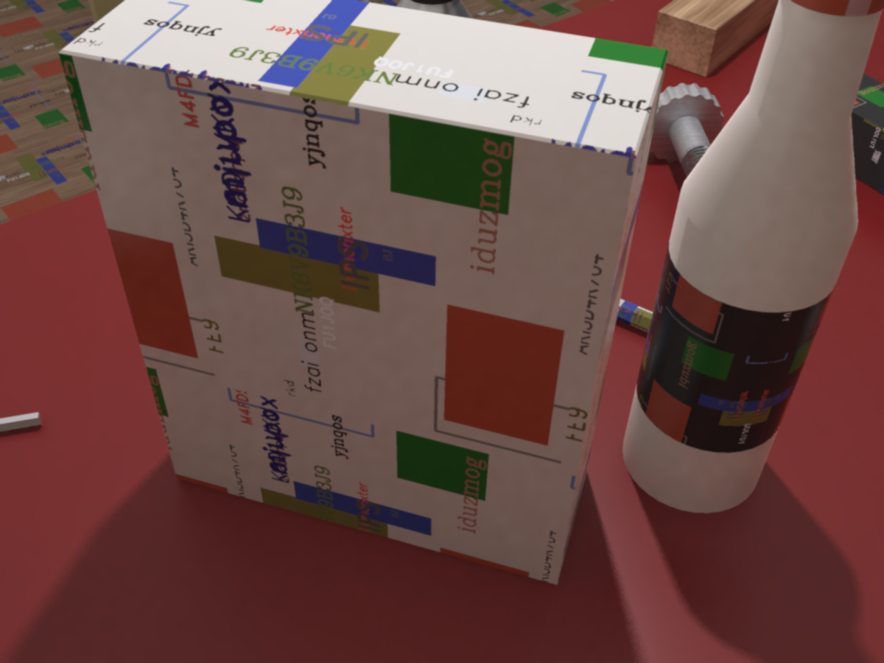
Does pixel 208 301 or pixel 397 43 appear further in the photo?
pixel 208 301

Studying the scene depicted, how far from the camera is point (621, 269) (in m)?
0.304

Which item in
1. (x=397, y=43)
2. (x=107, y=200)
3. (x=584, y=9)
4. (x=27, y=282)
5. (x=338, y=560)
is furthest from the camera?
(x=584, y=9)

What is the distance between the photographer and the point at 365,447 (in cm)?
35.8

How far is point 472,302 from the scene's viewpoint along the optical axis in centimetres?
29.3

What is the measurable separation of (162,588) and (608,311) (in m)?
0.212

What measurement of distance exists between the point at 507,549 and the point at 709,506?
9.2 centimetres

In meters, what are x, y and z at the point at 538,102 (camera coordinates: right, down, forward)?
(0.026, -0.062, 0.260)

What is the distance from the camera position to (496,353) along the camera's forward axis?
30.4 cm

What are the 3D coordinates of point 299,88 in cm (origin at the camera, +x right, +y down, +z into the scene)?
(-3.9, -6.7, 26.4)

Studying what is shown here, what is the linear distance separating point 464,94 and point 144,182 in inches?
4.26

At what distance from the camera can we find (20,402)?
44.5 cm

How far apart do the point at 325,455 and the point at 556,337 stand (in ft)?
0.393

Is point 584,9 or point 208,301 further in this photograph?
point 584,9

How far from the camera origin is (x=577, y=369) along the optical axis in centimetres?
29.8

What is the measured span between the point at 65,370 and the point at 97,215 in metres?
0.125

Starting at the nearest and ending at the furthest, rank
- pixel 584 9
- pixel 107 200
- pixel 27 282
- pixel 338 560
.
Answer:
1. pixel 107 200
2. pixel 338 560
3. pixel 27 282
4. pixel 584 9

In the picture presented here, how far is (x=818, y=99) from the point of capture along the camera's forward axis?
28.8 centimetres

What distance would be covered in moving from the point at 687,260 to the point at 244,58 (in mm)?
163

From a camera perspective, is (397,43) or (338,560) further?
(338,560)

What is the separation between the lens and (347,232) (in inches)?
11.39

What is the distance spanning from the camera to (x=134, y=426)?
1.429 feet

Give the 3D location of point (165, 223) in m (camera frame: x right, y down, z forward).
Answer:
(-0.090, -0.035, 0.311)
